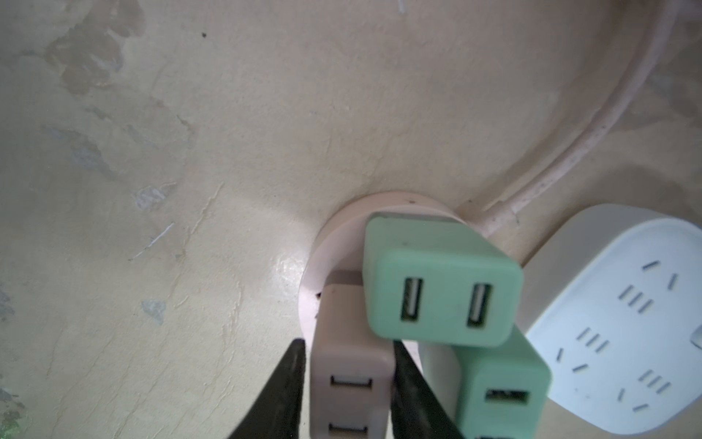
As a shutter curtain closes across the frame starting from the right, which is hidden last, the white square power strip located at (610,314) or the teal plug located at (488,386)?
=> the teal plug
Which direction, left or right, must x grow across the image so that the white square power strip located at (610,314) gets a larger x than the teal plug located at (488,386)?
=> right
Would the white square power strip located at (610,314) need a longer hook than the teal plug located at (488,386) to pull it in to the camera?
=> yes
